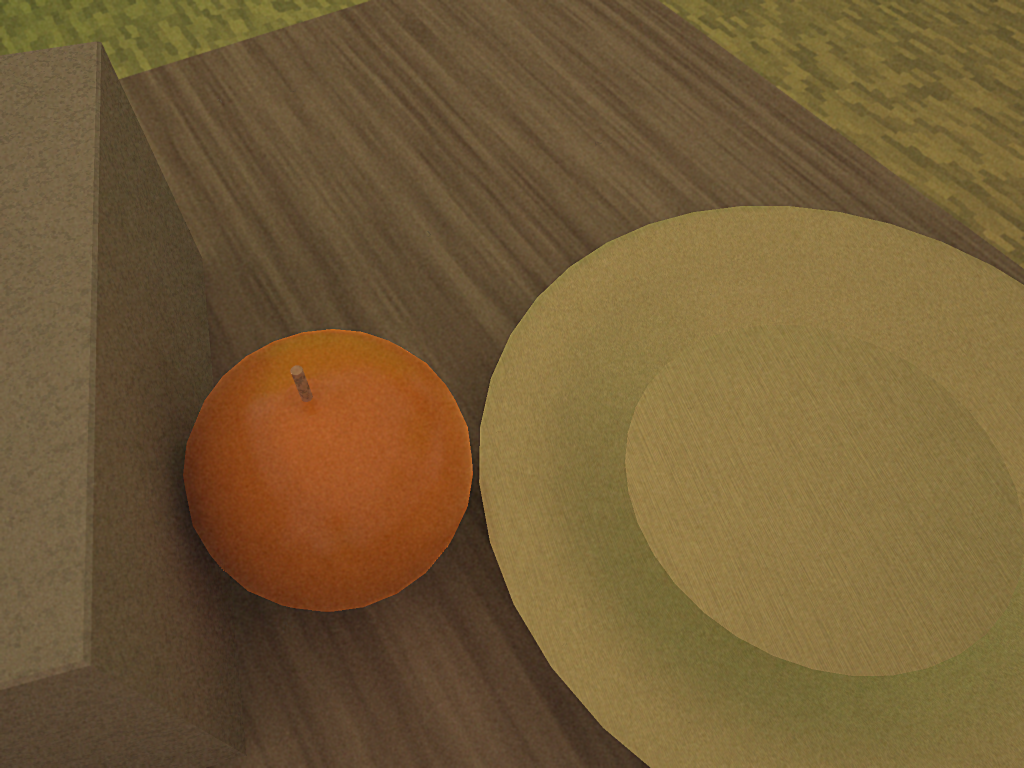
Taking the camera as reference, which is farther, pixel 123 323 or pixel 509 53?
pixel 509 53

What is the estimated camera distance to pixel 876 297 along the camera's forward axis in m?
0.256

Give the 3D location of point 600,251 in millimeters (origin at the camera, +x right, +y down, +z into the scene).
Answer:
(30, -45, 256)

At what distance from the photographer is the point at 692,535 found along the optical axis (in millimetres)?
213

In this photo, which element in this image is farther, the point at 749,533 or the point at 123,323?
the point at 749,533

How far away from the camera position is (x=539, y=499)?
209 mm

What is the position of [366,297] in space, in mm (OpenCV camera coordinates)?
(-51, -30, 267)

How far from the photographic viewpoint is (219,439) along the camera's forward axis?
16.6 cm

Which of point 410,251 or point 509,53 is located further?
point 509,53

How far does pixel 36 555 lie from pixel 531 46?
1.012 ft

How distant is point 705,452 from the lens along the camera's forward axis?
0.228 metres

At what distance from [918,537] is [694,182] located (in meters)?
0.157

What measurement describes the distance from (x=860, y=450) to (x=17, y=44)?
2.137 metres

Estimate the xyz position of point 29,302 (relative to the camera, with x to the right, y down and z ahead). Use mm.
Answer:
(-97, -16, 154)

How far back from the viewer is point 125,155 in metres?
0.204

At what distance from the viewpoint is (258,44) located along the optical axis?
35.4cm

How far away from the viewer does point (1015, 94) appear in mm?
1686

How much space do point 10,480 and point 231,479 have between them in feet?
0.134

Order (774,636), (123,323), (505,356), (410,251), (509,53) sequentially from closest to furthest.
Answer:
(123,323) → (774,636) → (505,356) → (410,251) → (509,53)

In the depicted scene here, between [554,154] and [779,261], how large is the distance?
10.3cm

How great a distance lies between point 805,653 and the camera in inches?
7.69

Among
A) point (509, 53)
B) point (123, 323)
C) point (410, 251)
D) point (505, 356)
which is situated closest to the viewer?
point (123, 323)

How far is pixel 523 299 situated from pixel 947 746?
175 millimetres
